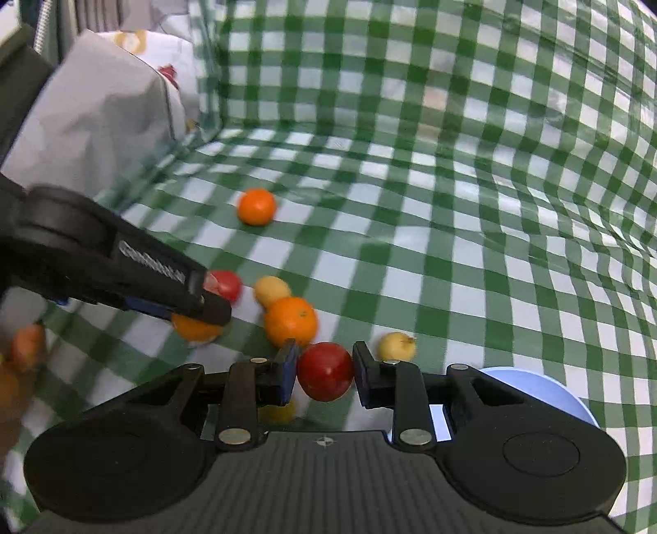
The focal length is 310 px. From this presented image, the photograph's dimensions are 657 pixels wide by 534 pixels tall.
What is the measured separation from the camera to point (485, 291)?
259mm

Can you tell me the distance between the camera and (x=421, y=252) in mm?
289

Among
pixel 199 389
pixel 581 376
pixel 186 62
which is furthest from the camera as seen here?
pixel 186 62

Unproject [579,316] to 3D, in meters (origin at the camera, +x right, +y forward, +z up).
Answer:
(0.265, 0.239, -0.043)

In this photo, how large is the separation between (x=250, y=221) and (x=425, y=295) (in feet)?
0.592

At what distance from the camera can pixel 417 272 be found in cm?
27.3

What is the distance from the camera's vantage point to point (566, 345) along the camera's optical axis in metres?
0.220

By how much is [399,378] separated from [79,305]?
283 mm

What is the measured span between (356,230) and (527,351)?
0.201m

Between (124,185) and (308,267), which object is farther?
(124,185)

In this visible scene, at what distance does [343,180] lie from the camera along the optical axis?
14.20 inches

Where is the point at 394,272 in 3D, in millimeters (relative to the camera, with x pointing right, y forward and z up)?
(61, 273, 2)

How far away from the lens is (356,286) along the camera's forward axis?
26.4 cm

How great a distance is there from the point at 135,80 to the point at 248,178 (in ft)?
0.707

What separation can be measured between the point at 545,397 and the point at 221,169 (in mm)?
426

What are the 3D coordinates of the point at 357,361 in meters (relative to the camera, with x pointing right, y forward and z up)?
(0.012, 0.118, -0.034)

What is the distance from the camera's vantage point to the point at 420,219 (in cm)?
32.1

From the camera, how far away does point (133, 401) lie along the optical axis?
65 mm

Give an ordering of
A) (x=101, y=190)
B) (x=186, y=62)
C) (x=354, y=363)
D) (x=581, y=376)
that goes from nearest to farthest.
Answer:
(x=354, y=363) < (x=581, y=376) < (x=101, y=190) < (x=186, y=62)

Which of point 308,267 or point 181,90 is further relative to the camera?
point 181,90

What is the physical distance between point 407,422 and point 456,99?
1.450 feet

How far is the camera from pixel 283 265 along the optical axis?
0.275 metres

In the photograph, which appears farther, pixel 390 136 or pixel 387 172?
pixel 390 136
